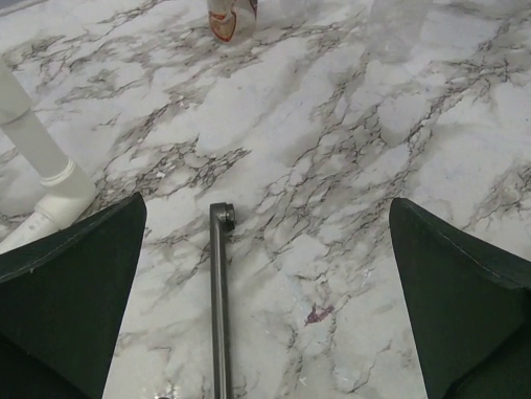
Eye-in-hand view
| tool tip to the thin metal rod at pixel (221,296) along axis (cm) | 4.2 |
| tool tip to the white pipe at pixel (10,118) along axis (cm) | 12.9 |
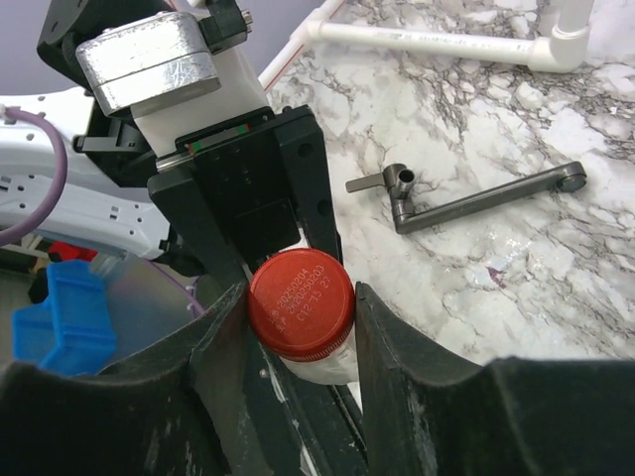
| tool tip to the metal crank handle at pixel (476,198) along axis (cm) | 21.4 |
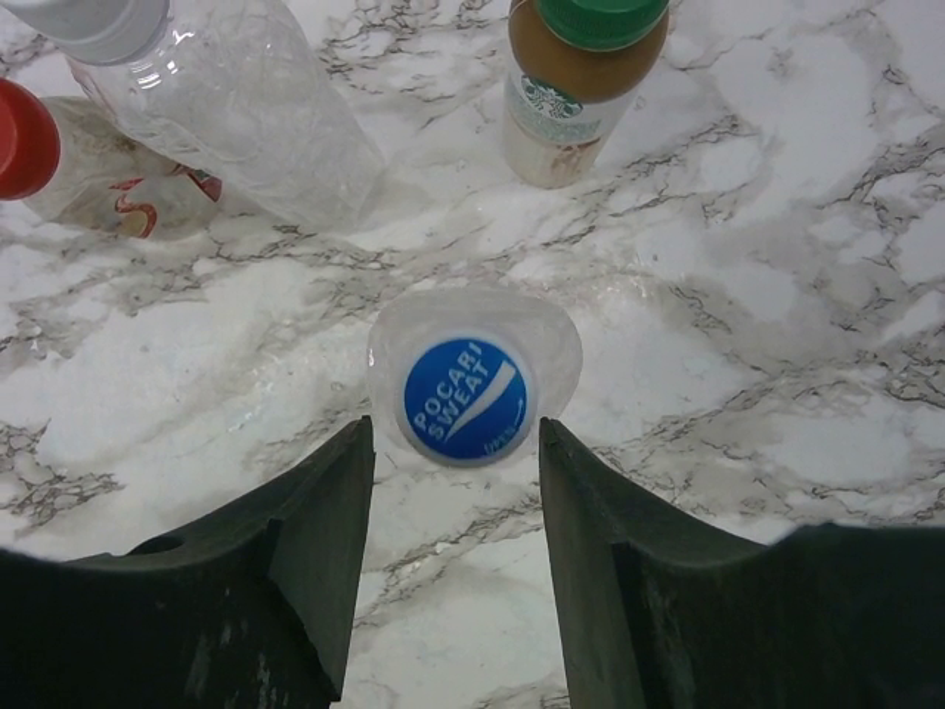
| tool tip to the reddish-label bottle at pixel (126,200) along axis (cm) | 16.1 |
